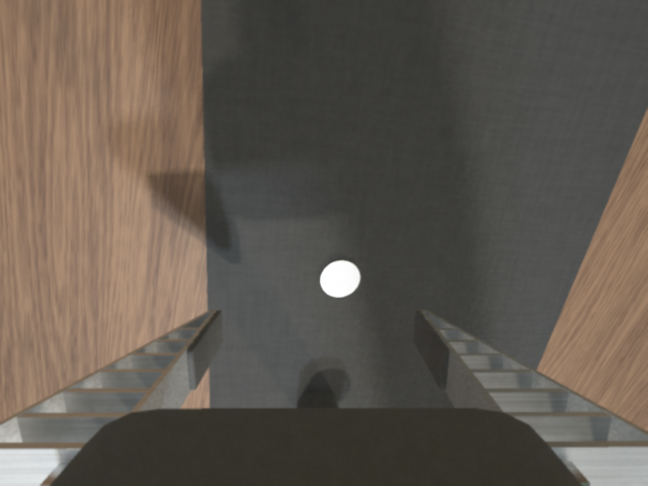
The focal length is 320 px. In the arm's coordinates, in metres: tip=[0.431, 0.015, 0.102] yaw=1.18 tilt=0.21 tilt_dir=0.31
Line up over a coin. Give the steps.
Coin: pixel (339, 277)
Spot straight below the gripper: (307, 271)
Error right in the picture ~ 0.019 m
Error up in the picture ~ -0.004 m
Picture right, in the arm's axes = (cos(yaw), sin(yaw)) = (cos(1.18), sin(1.18)) = (0.381, 0.925)
Picture up, in the arm's axes = (-sin(yaw), cos(yaw)) = (-0.925, 0.381)
Move = error right * picture right + error up * picture up = 0.019 * (0.381, 0.925) + (-0.004) * (-0.925, 0.381) = (0.011, 0.016) m
Target = tip + move = (0.431, 0.015) + (0.011, 0.016) = (0.442, 0.031) m
Distance to move = sqrt(0.011**2 + 0.016**2) = 0.019 m
Lined up already (within 0.02 m)? 0.019 < 0.02, so yes
